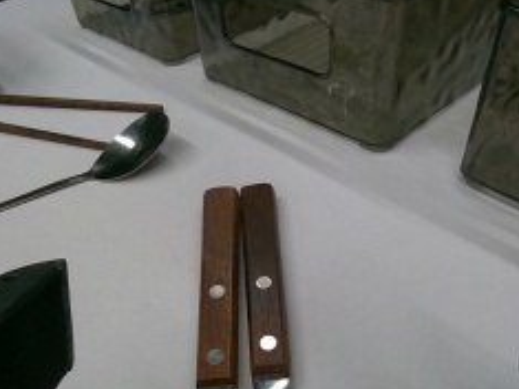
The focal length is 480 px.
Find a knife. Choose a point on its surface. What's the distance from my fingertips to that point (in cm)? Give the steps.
Where the fingertips would meet: at (285, 269), depth ~ 11.2 cm
Knife: at (259, 197), depth ~ 21.3 cm
Ahead = object depth - fingertip depth = 21.3 - 11.2 = 10.1 cm
Right of the fingertips ~ -0.3 cm
Down from the fingertips ~ -2.6 cm
Distance = sqrt(ahead**2 + right**2 + down**2) = sqrt(10.1**2 + (-0.3)**2 + (-2.6)**2) = 10.4 cm
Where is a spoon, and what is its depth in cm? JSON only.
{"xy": [131, 146], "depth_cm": 24.8}
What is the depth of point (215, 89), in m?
0.31
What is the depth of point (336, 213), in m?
0.22
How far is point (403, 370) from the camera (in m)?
0.16
